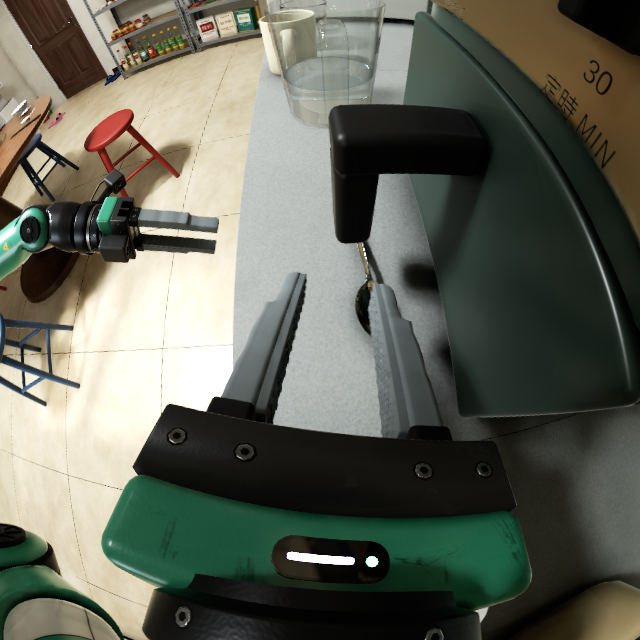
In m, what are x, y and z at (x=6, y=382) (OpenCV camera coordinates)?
(-1.376, 0.274, 0.785)

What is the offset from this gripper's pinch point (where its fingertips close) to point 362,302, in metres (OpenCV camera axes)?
(0.022, 0.003, 0.059)

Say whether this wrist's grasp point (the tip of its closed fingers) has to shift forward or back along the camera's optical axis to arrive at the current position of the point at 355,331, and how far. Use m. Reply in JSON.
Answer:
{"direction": "forward", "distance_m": 0.058}

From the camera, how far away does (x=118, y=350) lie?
1.104 metres

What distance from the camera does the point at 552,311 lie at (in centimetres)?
8.4

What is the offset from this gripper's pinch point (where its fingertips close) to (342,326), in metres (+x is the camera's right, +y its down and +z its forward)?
(0.007, 0.021, 0.059)

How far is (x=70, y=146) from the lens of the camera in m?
1.730

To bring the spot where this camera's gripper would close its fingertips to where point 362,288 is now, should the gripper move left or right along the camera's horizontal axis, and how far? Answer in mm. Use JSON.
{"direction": "right", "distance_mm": 22}

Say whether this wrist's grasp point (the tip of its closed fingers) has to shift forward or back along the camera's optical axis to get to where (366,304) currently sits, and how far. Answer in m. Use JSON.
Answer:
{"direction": "forward", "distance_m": 0.060}

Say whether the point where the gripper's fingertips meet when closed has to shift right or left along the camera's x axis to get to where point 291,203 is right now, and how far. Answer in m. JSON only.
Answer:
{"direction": "left", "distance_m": 0.037}

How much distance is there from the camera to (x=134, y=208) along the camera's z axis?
0.956 ft

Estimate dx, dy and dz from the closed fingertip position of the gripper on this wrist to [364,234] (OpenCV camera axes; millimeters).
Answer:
(16, -35, 5)

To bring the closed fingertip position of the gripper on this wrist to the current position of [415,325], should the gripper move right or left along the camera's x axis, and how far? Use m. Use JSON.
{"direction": "right", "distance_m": 0.063}

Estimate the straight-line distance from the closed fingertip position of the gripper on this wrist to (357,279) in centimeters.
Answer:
7.5

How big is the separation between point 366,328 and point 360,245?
6.9 centimetres

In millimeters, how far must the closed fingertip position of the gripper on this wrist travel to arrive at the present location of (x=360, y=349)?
68

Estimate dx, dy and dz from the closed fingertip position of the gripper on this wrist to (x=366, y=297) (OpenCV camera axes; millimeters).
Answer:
(25, -1, 61)

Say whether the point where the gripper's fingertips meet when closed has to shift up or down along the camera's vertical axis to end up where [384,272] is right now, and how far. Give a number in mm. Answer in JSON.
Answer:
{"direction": "up", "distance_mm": 23}
